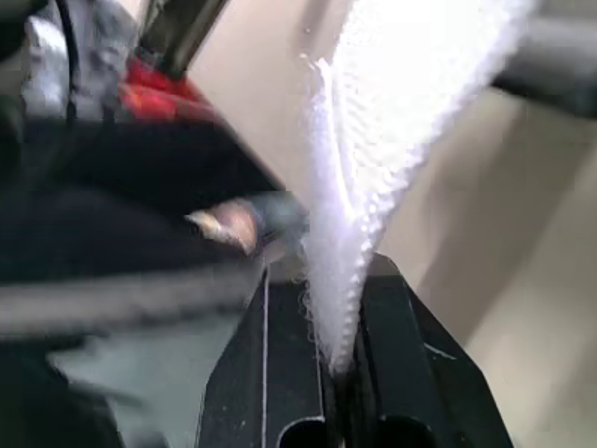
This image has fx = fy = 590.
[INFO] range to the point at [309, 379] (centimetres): 6
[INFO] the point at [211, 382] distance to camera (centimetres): 7
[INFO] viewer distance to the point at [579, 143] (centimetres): 11
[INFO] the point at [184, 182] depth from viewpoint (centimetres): 92
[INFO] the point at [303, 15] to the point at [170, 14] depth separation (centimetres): 7
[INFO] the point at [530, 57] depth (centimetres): 11
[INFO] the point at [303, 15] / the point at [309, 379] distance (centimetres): 15
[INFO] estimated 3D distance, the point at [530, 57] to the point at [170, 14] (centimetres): 7
